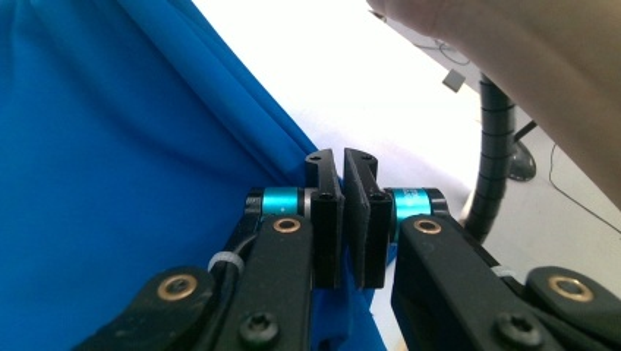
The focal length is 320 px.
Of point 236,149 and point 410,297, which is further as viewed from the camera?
point 236,149

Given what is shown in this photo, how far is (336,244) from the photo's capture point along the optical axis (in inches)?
3.48

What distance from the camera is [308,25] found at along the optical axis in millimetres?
297

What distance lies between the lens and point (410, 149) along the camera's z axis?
0.24m

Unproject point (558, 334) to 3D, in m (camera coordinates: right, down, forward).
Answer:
(0.039, 0.025, 0.050)

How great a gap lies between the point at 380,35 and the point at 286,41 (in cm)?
12.9

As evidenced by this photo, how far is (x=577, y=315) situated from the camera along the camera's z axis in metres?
0.05

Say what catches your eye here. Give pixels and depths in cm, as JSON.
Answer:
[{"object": "blue cloth", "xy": [110, 146], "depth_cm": 15.7}]

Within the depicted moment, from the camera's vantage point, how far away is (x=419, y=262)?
66 millimetres

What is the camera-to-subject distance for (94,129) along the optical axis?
0.16 m

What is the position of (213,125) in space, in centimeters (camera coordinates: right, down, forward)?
(-5.2, -2.7, 17.0)

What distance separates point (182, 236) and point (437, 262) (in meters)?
0.12

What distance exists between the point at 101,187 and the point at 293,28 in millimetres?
212

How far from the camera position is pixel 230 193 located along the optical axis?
0.547 ft

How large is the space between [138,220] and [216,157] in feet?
0.16

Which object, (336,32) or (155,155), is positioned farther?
(336,32)

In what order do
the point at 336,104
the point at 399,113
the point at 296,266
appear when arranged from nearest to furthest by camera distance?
the point at 296,266, the point at 336,104, the point at 399,113

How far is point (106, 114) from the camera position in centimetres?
16.1
